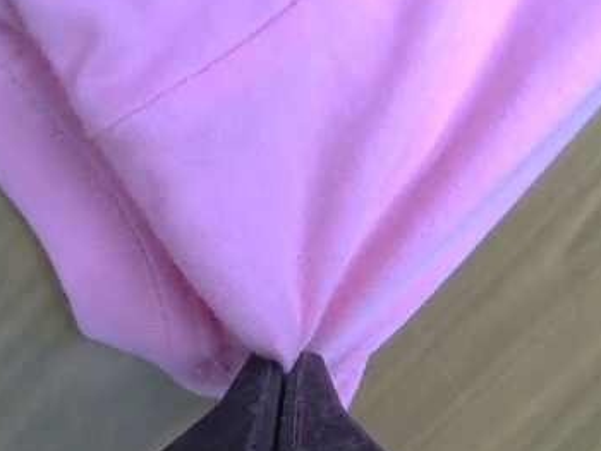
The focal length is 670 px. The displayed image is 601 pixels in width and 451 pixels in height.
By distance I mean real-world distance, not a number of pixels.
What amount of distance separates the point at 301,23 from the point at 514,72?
0.048 meters

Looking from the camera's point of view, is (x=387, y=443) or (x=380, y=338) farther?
(x=387, y=443)

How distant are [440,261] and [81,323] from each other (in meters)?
0.081

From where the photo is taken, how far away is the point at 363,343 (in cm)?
15.2

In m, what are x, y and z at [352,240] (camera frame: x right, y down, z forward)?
(0.011, 0.003, 0.139)

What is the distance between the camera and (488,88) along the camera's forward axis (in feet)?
0.477

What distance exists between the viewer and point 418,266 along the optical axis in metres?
0.148

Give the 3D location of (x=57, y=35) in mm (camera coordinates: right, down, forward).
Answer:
(-41, -32, 117)

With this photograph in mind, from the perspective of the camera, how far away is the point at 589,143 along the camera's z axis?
0.169 meters

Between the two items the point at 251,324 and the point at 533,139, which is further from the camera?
the point at 533,139

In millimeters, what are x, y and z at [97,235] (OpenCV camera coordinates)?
(-39, 2, 131)

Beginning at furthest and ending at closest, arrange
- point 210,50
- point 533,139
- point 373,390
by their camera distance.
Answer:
point 373,390 > point 533,139 > point 210,50

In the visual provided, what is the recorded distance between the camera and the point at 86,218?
0.130 m

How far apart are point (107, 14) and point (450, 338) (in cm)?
11.7

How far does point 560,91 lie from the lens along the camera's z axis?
0.146 m

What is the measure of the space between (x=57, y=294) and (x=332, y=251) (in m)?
0.058

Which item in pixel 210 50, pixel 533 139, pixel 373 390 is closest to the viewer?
pixel 210 50

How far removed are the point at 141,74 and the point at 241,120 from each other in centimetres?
2.0

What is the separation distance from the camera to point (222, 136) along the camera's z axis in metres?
0.129

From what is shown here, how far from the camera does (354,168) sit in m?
0.137

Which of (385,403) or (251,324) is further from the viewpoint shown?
(385,403)

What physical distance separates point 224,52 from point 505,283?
0.098 metres

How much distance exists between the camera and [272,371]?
123 millimetres
